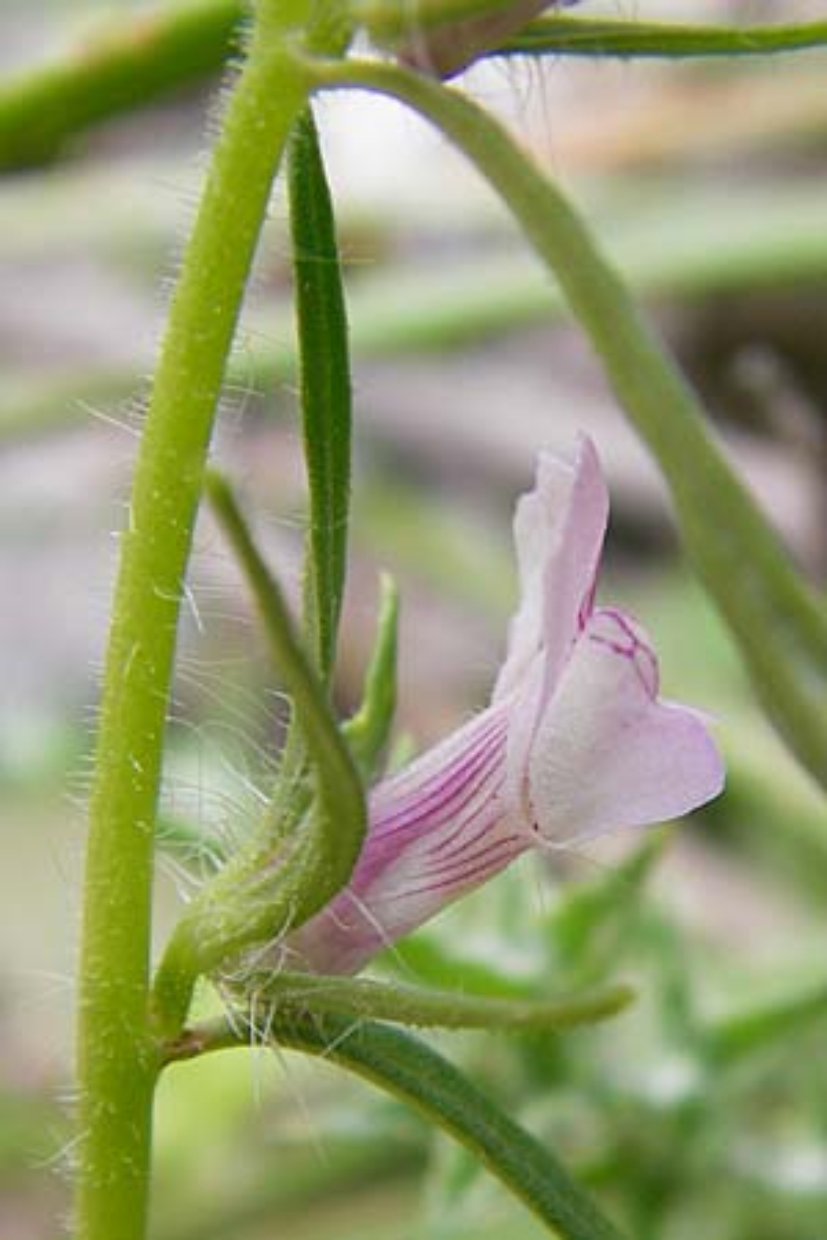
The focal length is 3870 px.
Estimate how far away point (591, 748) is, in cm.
9.1
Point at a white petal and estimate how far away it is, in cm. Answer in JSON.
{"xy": [555, 563], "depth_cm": 8.9}
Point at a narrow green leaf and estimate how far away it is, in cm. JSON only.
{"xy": [318, 387], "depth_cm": 8.9}
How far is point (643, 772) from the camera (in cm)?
9.1
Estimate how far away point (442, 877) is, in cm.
9.4
